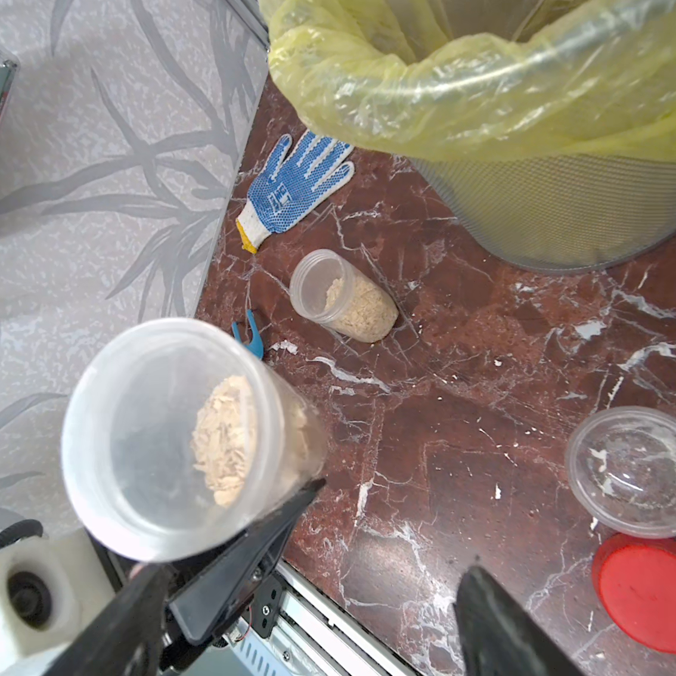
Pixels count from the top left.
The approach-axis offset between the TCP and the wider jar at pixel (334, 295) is 312 mm.
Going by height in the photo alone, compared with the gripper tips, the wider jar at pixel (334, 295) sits higher.
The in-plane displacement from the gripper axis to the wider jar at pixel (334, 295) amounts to 23 mm right and 40 mm down.
